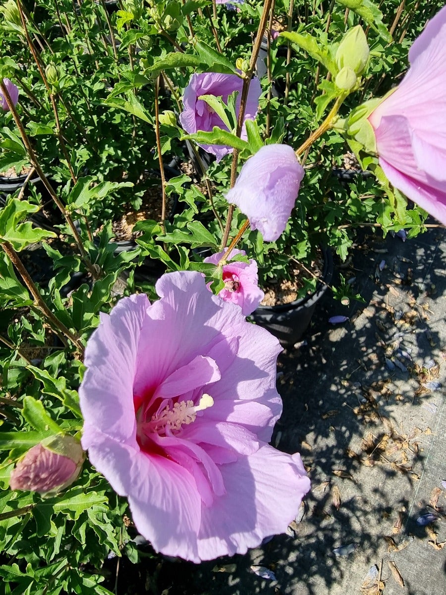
the flower petal at (113, 369) z distance from camera ... 205 millimeters
the lavender hibiscus flower at (188, 421) width across ... 109 millimeters
the flower bud at (48, 466) width, estimated ... 20 millimeters
